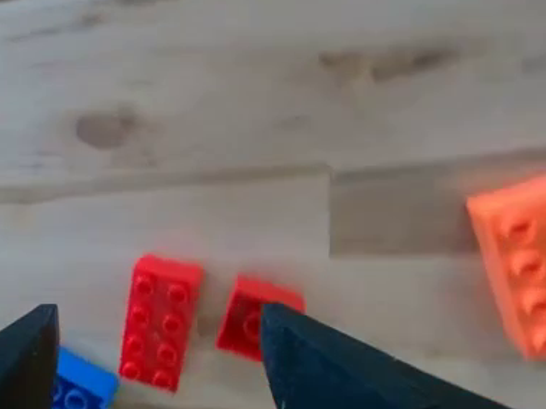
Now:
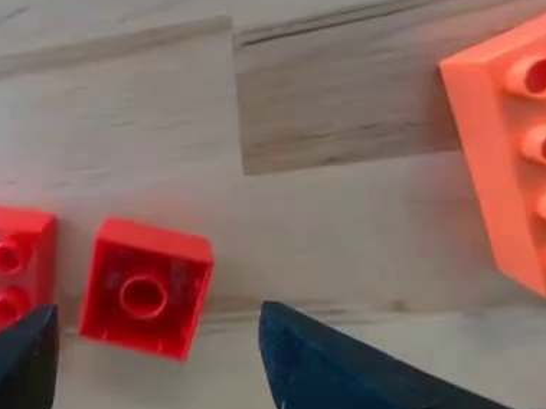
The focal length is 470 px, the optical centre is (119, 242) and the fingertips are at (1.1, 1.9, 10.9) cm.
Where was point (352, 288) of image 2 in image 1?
[401, 336]
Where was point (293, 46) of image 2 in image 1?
[369, 184]
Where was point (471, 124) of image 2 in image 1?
[484, 245]
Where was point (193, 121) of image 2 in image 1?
[299, 222]
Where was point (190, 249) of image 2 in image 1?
[290, 300]
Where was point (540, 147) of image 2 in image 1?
[519, 271]
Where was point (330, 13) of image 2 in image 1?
[395, 167]
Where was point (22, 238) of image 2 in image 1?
[186, 283]
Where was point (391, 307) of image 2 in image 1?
[430, 353]
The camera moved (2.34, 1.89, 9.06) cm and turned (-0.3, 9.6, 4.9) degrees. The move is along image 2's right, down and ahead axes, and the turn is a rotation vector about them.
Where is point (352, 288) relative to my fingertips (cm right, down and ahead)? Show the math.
Match in image 1: (401, 336)
Lens distortion: small
With the camera's turn undone = (401, 336) rotated by (0.3, -9.6, -4.9) degrees = (309, 307)
Shift in x = 309 - 352 = -43 px
Pixels from centre = 309 - 119 = 190 px
Depth = (focal length × move right - pixels from centre × move ahead) / shift = (470 × 2.34 - 190 × 9.06) / (-43) = (1099.8 - 1721.4) / (-43) = -621.6 / (-43) = 14.5 cm
Right of the camera = (x - centre x) × depth / focal length = (352 - 119) × 14.5 / 470 = 7.2 cm
Down from the camera = (y - centre y) × depth / focal length = (288 - 242) × 14.5 / 470 = 1.4 cm
Offset = (right, down, depth) - fingertips = (7.2, 1.4, 14.5) - (1.1, 1.9, 10.9) = (6.1, -0.5, 3.6) cm
Between the fingers? no
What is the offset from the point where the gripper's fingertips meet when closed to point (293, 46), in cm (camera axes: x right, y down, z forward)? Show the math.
Match in image 1: (369, 184)
Lens distortion: small
With the camera's turn undone = (369, 184) rotated by (0.3, -9.6, -4.9) degrees = (270, 169)
Shift in y = 169 - 46 = 123 px
Pixels from centre = 169 - 242 = -73 px
Depth = (focal length × move down - pixels from centre × move ahead) / shift = (470 × 1.89 - (-73) × 9.06) / 123 = (888.3 - (-661.38)) / 123 = 1549.68 / 123 = 12.6 cm
Right of the camera = (x - centre x) × depth / focal length = (293 - 119) × 12.6 / 470 = 4.7 cm
Down from the camera = (y - centre y) × depth / focal length = (46 - 242) × 12.6 / 470 = -5.3 cm
Offset = (right, down, depth) - fingertips = (4.7, -5.3, 12.6) - (1.1, 1.9, 10.9) = (3.6, -7.2, 1.7) cm
Between the fingers? no
